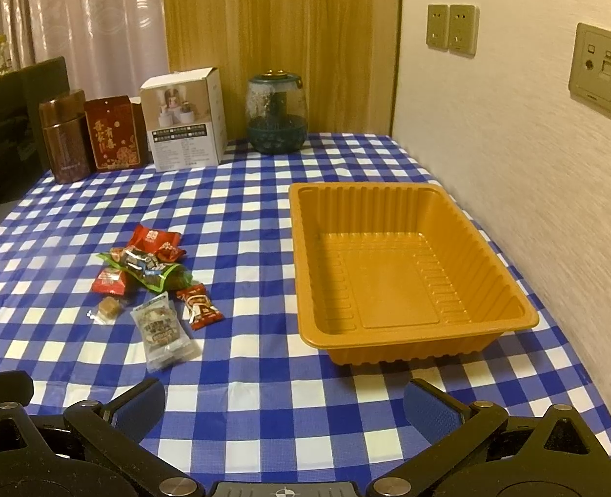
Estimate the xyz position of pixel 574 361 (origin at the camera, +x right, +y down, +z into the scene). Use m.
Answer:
(0.300, 0.112, 0.309)

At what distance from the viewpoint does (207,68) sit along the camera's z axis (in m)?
0.65

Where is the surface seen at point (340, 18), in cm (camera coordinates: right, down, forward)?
(8.3, -50.9, 68.9)

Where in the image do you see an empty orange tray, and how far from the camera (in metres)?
[403, 273], 0.430 metres

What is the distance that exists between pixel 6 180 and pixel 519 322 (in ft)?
4.05

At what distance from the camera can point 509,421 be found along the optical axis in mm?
75

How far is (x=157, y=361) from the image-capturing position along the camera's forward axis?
11.87 inches

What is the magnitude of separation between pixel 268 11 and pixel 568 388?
32.15 inches

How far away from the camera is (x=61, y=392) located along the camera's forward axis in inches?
10.86

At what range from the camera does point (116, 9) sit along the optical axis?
3.951ft

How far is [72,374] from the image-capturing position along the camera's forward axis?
0.30 m

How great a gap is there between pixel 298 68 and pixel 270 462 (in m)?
0.76

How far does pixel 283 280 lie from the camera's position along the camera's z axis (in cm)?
41.8

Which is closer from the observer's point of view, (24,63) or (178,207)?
(178,207)

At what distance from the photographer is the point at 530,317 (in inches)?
10.92

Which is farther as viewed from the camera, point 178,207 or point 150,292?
point 178,207

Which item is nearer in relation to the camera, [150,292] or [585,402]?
[585,402]

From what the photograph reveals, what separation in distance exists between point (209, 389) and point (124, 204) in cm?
42.6
